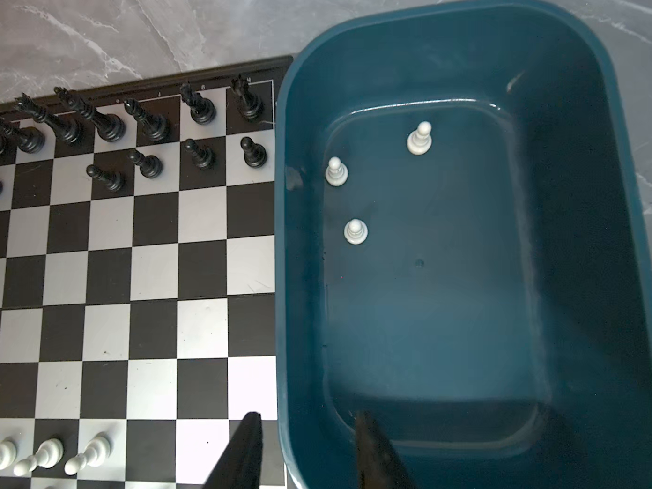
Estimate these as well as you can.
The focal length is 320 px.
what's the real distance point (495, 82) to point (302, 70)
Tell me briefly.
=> Just about 12.6cm.
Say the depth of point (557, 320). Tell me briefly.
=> Looks like 19.1cm.
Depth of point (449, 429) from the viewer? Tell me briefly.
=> About 19.8cm from the camera.
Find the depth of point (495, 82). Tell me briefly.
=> That's 21.0cm.
